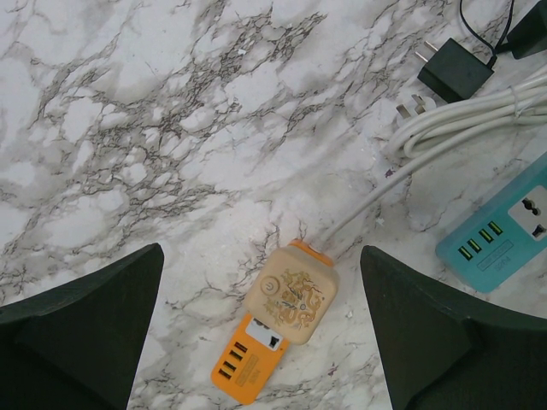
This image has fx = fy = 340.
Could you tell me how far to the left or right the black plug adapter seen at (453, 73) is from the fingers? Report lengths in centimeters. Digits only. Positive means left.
-15.9
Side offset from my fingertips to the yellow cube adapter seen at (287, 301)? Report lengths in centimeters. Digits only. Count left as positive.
-1.5
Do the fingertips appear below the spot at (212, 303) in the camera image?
no
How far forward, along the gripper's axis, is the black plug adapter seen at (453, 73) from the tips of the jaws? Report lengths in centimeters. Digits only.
19.2
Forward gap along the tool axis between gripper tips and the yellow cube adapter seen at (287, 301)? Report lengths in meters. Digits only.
0.024
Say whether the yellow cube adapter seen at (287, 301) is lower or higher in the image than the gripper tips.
lower
